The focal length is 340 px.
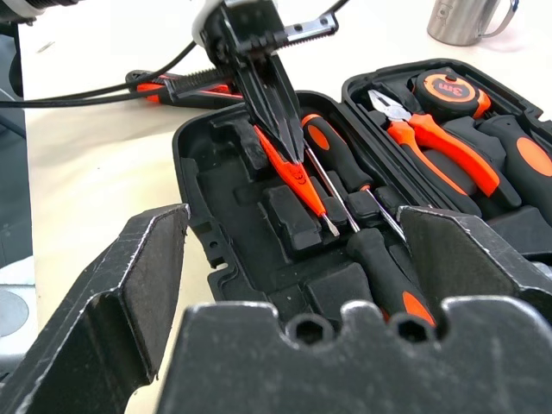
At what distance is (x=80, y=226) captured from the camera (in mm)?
244

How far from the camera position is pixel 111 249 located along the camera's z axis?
0.225 feet

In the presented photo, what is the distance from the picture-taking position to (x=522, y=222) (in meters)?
0.215

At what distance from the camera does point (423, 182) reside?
0.231m

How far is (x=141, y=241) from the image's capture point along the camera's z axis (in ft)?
0.230

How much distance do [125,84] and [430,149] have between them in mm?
283

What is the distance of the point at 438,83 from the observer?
0.993ft

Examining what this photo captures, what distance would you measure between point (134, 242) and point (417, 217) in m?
0.071

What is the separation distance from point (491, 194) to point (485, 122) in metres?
0.072

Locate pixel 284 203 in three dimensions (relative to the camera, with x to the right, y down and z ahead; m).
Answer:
(0.007, -0.001, 0.226)

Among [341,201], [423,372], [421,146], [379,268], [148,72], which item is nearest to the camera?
[423,372]

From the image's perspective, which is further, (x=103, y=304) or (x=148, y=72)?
(x=148, y=72)

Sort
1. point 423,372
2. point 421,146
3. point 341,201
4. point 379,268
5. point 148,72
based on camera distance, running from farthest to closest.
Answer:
point 148,72 > point 421,146 > point 341,201 > point 379,268 > point 423,372

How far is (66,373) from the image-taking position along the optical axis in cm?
5.5

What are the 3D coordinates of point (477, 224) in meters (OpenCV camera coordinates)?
(0.045, 0.005, 0.075)

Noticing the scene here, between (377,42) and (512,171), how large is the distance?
253 millimetres

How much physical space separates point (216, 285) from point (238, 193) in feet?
0.278

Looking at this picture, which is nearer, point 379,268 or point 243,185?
point 379,268

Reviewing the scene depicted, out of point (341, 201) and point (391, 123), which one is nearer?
point (341, 201)

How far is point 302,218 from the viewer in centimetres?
21.9

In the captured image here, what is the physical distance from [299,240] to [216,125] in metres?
0.124

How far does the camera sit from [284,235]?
8.62 inches

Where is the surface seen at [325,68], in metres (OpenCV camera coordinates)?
(0.057, -0.149, 0.376)
